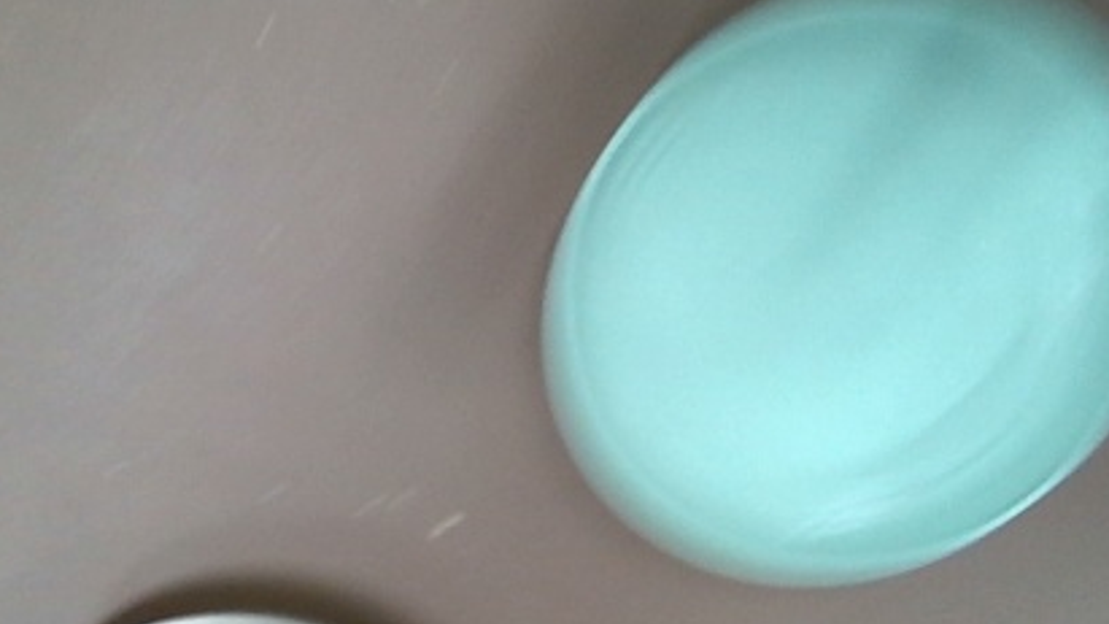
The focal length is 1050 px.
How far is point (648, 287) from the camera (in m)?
0.36
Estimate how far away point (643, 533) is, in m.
0.40
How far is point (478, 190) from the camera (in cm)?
36.1
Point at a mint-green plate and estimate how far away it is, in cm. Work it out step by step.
Location: (870, 271)
Endpoints: (667, 74), (1065, 474)
Apparent size = √((1065 − 667)² + (474 − 74)²) = 564 px
Physical size ≈ 19.5 cm
Depth = focal length × physical size ÷ apparent size = 1050 × 19.5 ÷ 564 = 36.3 cm
